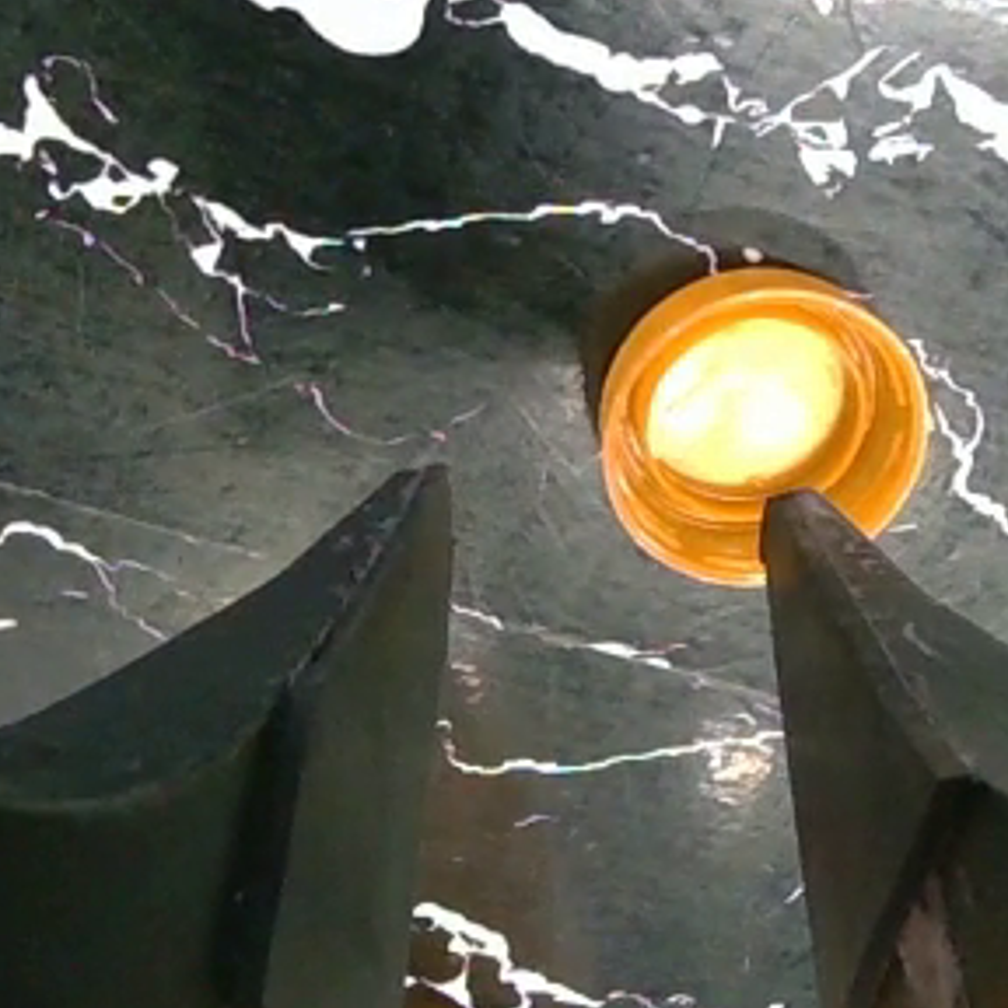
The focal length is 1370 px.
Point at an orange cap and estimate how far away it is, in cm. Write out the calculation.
Position in the image: (757, 386)
Edges: (607, 482), (910, 353)
Apparent span = sqrt((910 - 607)**2 + (482 - 353)**2) = 329 px
Real span ~ 4.2 cm
Distance from the camera = focal length * real span / apparent span = 1370 * 4.2 / 329 = 17.5 cm
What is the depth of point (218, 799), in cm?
7.1
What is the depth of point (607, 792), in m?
0.202
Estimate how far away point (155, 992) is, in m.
0.063
